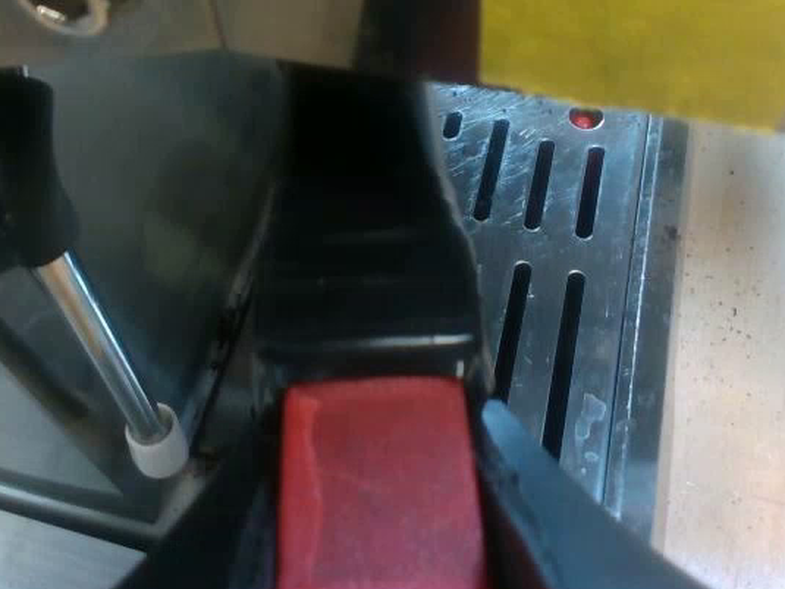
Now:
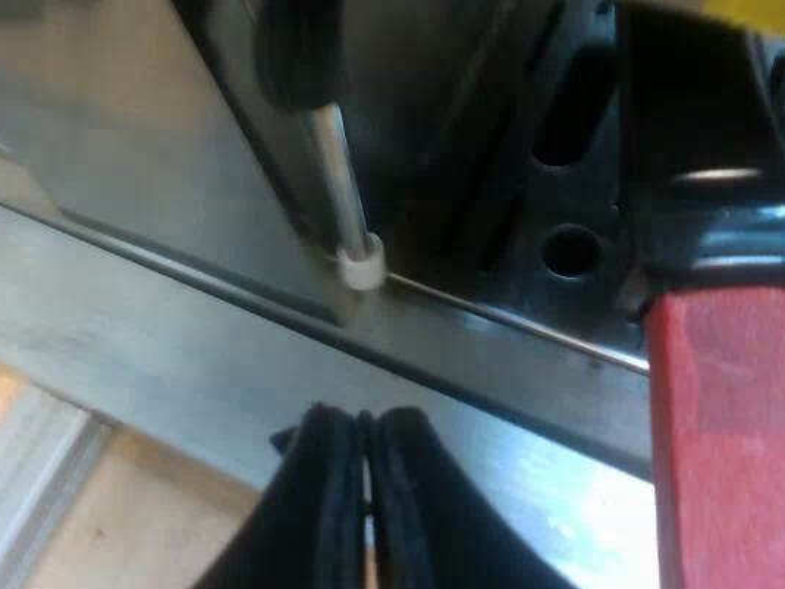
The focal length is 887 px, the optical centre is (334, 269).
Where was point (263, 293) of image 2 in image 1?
[49, 492]
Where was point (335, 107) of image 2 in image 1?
[65, 257]
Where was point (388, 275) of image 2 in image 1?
[194, 451]
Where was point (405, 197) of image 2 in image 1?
[214, 352]
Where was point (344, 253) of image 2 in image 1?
[130, 436]
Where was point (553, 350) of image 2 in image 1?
hidden
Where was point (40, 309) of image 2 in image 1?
out of view
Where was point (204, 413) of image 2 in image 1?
out of view
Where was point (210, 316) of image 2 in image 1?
out of view
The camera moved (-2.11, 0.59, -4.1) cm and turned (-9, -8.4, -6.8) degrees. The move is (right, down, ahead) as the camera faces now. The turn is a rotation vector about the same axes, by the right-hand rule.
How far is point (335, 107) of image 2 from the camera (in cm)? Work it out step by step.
In image 1: (65, 257)
Lens distortion: small
With the camera's turn undone = (65, 257) rotated by (9, 8.4, 6.8) degrees = (210, 95)
Shift in x = 210 - 335 = -125 px
Pixels from centre = 210 - 334 = -124 px
Depth = (focal length · move right - pixels from centre · move ahead) / shift = (887 · (-2.11) - (-124) · (-4.1)) / (-125) = (-1871.57 - 508.4) / (-125) = -2379.97 / (-125) = 19.0 cm
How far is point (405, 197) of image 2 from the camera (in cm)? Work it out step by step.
In image 1: (214, 352)
Lens distortion: small
With the camera's turn undone = (214, 352) rotated by (9, 8.4, 6.8) degrees = (344, 205)
Shift in x = 344 - 405 = -61 px
Pixels from centre = 344 - 334 = 10 px
Depth = (focal length · move right - pixels from centre · move ahead) / shift = (887 · (-2.11) - 10 · (-4.1)) / (-61) = (-1871.57 - (-41)) / (-61) = -1830.57 / (-61) = 30.0 cm
